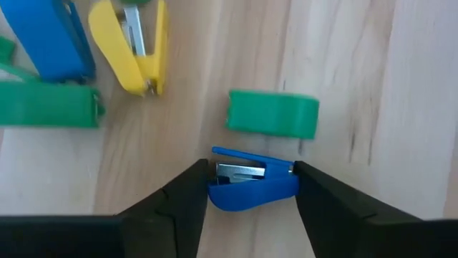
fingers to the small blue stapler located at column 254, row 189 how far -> Approximately 1.5 cm
